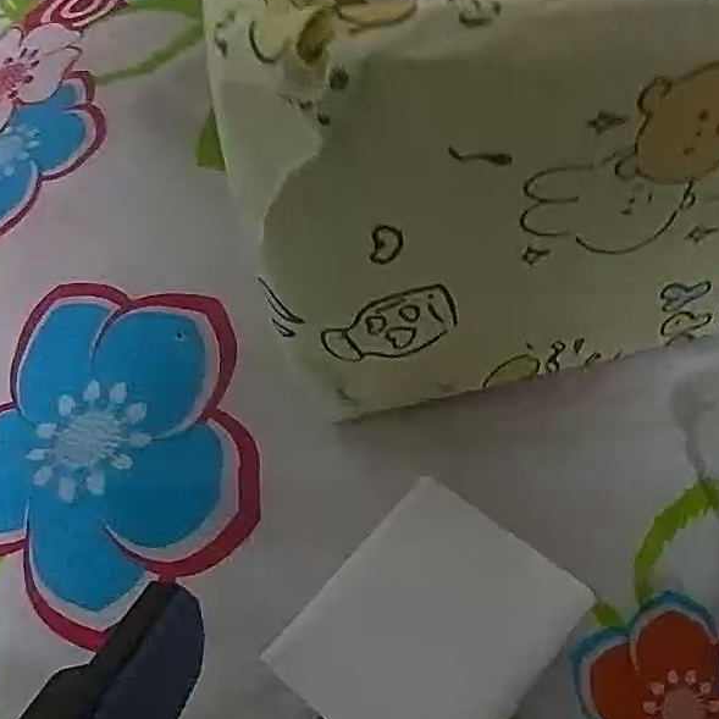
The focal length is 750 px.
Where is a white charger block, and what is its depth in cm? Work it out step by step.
Location: (442, 620)
Endpoints: (346, 562), (517, 706)
Size in pixels = √((517 − 346)² + (706 − 562)²) = 224 px
True size ≈ 3.8 cm
Depth = focal length × true size ÷ size in pixels = 750 × 3.8 ÷ 224 = 12.7 cm
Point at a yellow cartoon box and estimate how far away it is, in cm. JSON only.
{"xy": [584, 59], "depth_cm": 8.7}
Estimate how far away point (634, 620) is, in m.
0.15
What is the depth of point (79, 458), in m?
0.16
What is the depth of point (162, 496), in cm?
15.7
